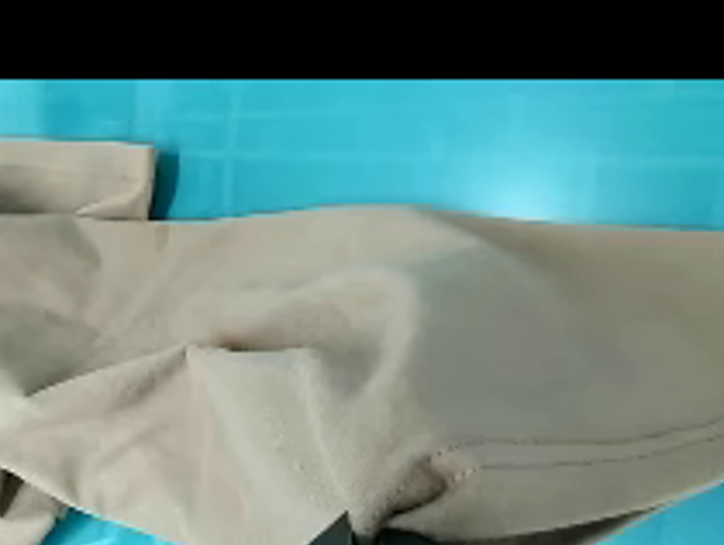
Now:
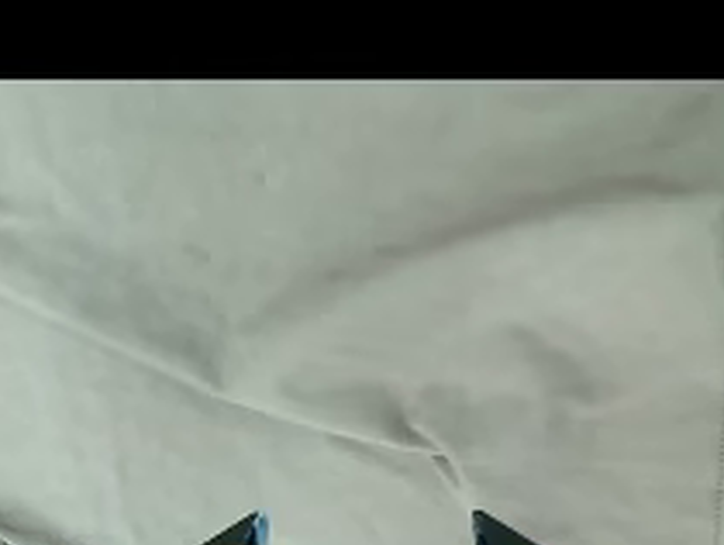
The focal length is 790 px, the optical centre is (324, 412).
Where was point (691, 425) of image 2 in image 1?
out of view
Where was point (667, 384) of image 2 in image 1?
out of view
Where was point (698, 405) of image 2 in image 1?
out of view
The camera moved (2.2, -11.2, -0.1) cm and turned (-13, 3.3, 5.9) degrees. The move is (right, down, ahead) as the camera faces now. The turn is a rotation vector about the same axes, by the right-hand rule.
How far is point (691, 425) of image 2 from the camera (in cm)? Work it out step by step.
Same point in image 1: out of view, so can't triangulate
Estimated depth ≈ 27.9 cm
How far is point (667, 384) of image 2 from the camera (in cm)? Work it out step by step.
Same point in image 1: out of view, so can't triangulate
Estimated depth ≈ 27.8 cm
